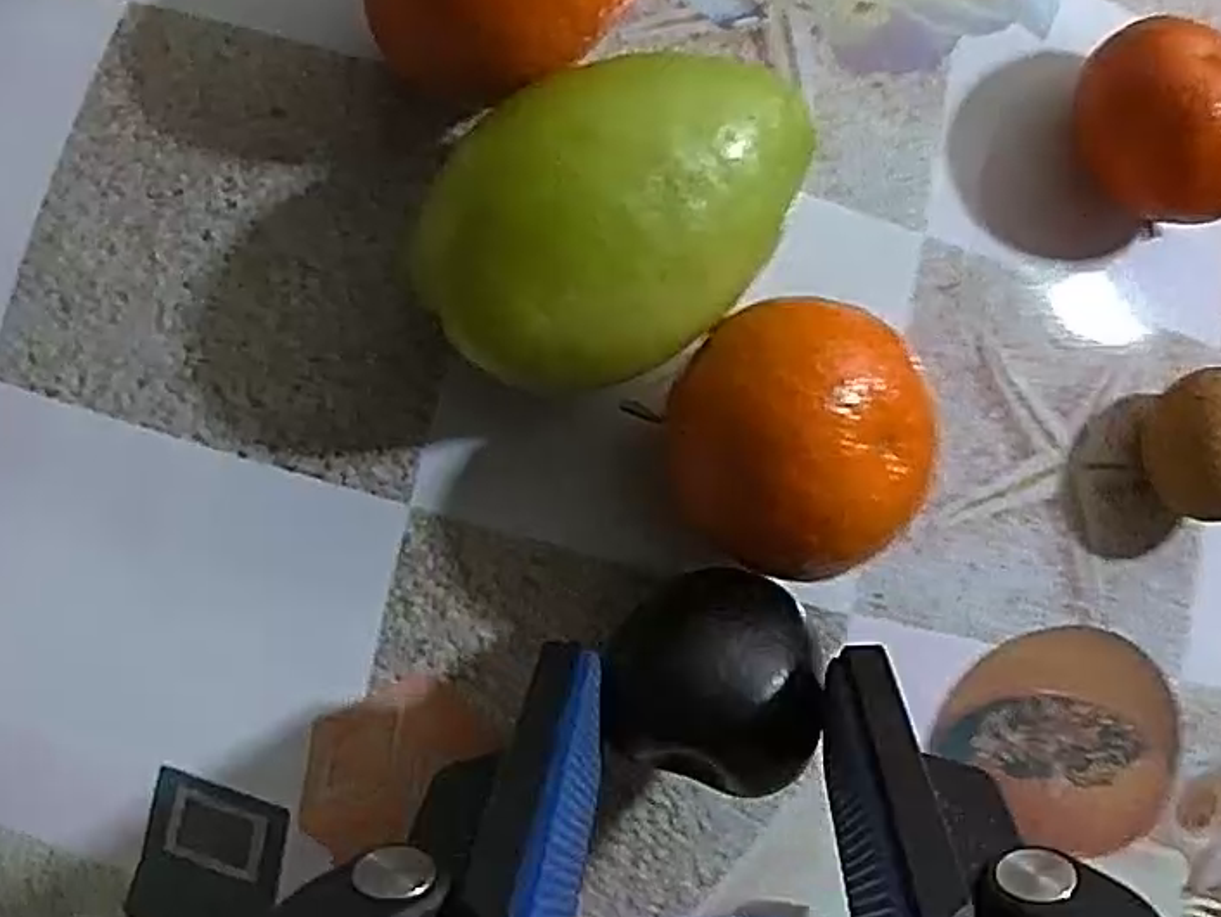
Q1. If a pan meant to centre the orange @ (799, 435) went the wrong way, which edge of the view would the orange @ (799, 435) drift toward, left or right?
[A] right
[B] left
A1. A

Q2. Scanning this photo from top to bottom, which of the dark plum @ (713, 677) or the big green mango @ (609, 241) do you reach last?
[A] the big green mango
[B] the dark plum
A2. B

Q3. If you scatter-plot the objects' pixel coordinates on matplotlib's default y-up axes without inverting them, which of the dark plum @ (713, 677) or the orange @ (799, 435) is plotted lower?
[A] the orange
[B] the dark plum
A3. A

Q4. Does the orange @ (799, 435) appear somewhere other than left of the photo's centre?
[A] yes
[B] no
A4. A

